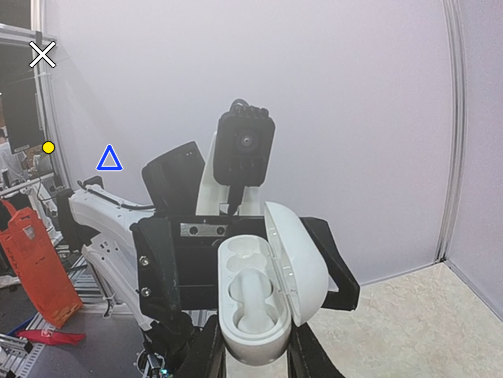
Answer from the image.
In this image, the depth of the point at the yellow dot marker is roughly 0.509 m.
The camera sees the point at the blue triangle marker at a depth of 0.552 m.
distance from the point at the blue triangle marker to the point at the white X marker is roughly 0.313 m
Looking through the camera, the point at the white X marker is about 0.437 m away.
